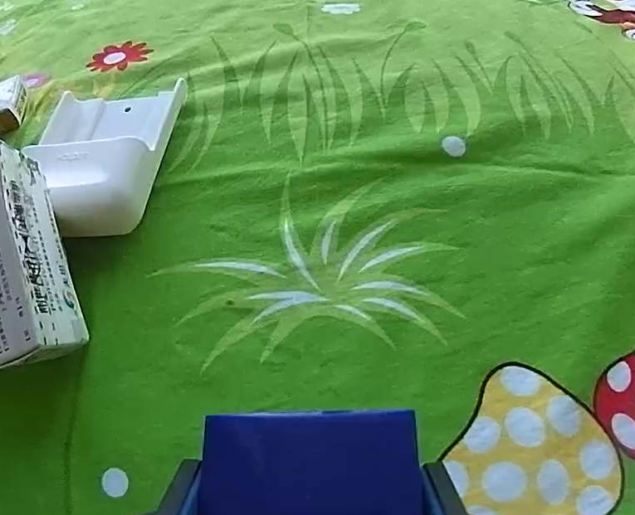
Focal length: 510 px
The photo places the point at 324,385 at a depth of fifteen centimetres.
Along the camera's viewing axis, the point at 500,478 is fourteen centimetres out.
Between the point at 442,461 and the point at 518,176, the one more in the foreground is the point at 442,461.
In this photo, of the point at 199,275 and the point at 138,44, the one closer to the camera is the point at 199,275.
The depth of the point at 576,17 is twenty-seven centimetres.
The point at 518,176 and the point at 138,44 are twenty-one centimetres apart.
